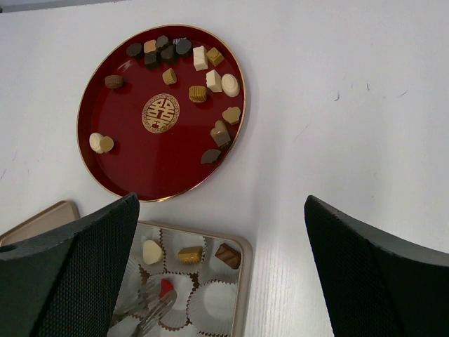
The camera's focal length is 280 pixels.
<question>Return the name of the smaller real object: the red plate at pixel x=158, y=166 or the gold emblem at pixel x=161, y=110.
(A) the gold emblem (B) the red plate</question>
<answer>(A)</answer>
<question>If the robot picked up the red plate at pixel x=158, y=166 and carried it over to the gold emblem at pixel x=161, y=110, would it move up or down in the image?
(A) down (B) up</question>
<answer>(B)</answer>
